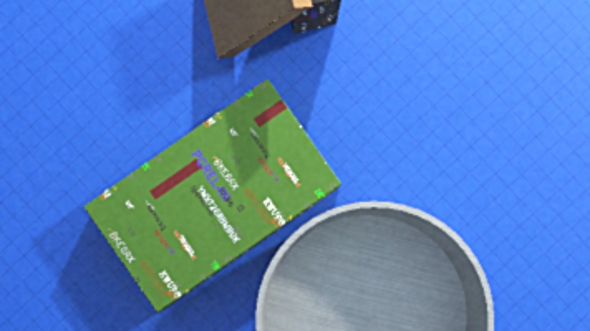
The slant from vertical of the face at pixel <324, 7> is 1 degree.
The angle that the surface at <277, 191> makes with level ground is 0 degrees.
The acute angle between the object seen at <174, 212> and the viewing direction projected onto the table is 51 degrees.
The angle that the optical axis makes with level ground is 84 degrees.
